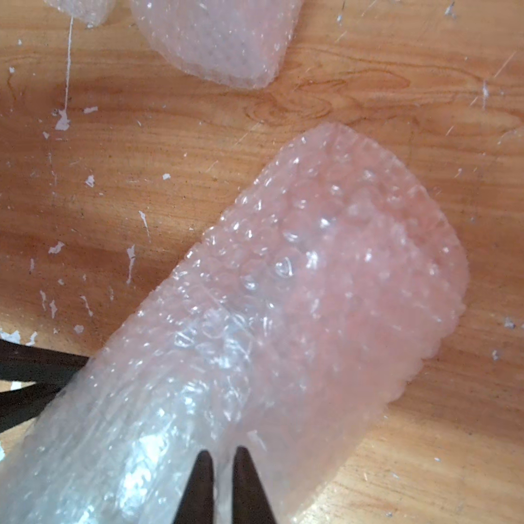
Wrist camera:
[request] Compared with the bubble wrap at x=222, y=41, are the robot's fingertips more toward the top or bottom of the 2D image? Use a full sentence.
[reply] The robot's fingertips are nearer the bottom of the 2D image than the bubble wrap at x=222, y=41.
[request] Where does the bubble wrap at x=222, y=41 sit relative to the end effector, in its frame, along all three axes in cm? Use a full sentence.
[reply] The hand-frame displacement from the fingertips to the bubble wrap at x=222, y=41 is 0.2 centimetres left, 11.5 centimetres up and 12.2 centimetres forward.
